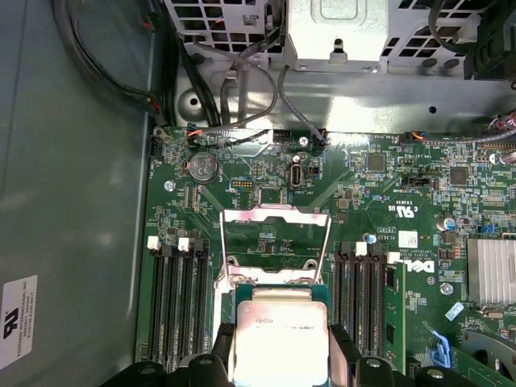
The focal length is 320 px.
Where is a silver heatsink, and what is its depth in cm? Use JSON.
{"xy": [492, 270], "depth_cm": 20.5}
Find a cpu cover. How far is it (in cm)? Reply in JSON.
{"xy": [274, 214], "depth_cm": 17.5}
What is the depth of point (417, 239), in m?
0.220
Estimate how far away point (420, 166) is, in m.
0.225
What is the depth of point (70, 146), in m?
0.143
